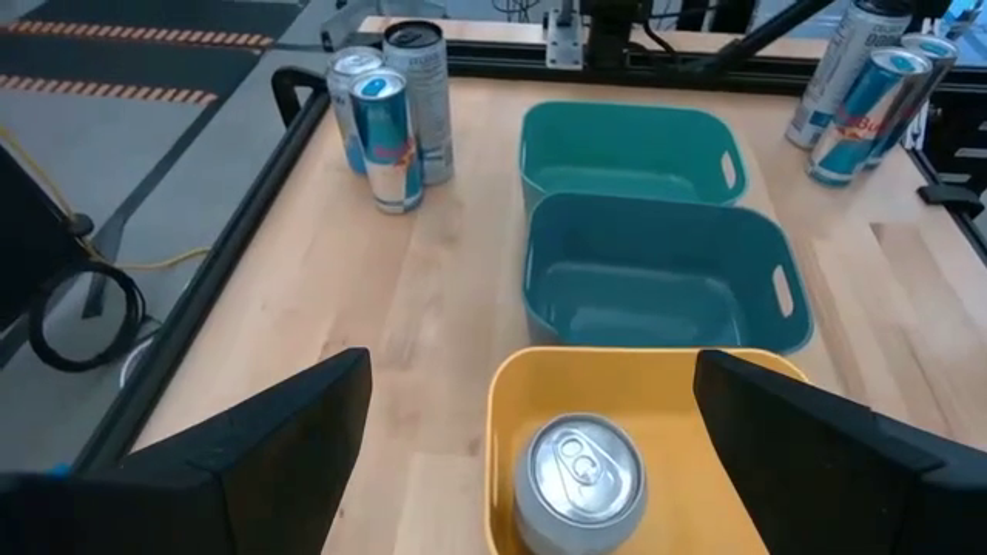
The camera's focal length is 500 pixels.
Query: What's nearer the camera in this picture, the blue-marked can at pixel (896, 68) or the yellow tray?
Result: The yellow tray
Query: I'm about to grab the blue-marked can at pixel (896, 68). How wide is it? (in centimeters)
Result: About 4.8 cm
